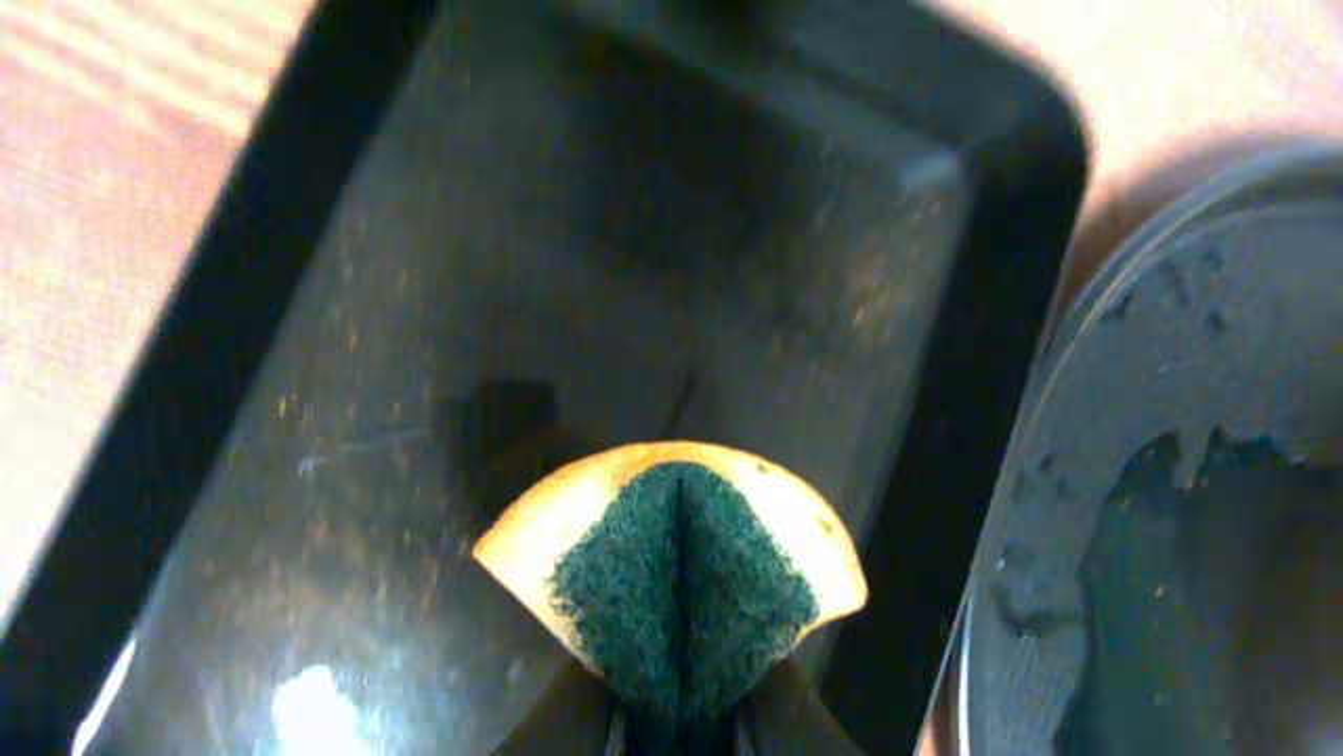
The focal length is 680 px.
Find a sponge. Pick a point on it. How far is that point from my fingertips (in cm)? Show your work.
Where the fingertips would meet: at (671, 621), depth ≈ 9.5 cm
Sponge: at (674, 555), depth ≈ 7.6 cm
Forward = object depth - fingertip depth = 7.6 - 9.5 = -1.9 cm
Right of the fingertips ≈ 0.0 cm
Down from the fingertips ≈ -1.4 cm
Distance = √(forward² + right² + down²) = √((-1.9)² + 0.0² + (-1.4)²) = 2.4 cm
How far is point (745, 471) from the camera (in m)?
0.083
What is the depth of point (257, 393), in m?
0.164
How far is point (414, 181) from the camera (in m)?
0.177
